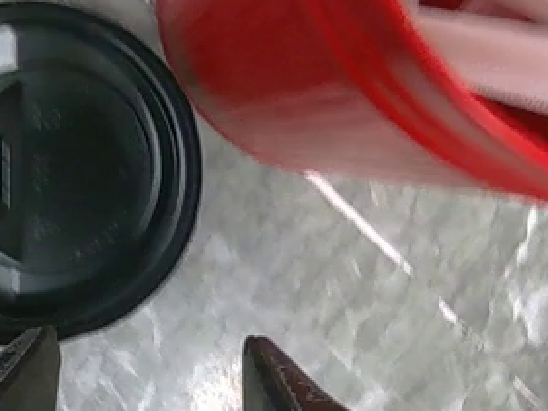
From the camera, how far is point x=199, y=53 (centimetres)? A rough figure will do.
19 centimetres
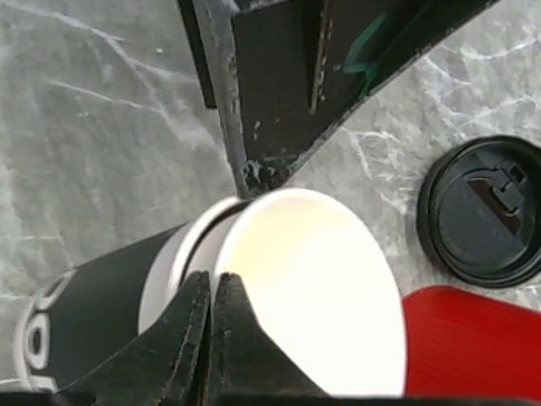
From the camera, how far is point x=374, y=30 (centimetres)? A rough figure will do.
14 centimetres
